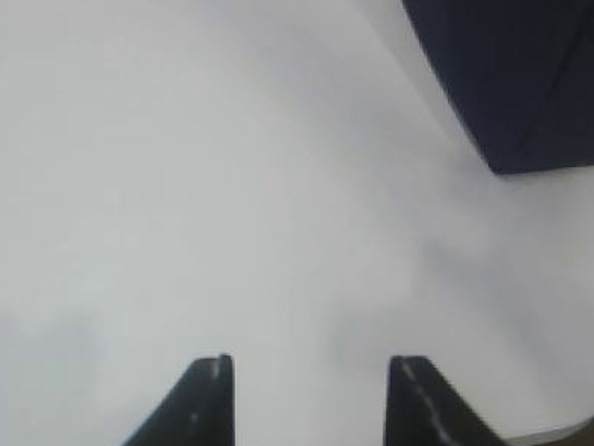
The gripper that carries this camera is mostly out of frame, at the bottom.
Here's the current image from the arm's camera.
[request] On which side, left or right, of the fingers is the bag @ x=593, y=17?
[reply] right
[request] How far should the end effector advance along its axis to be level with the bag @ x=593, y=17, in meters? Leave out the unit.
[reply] 0.187
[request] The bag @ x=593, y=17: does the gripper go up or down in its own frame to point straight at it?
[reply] up
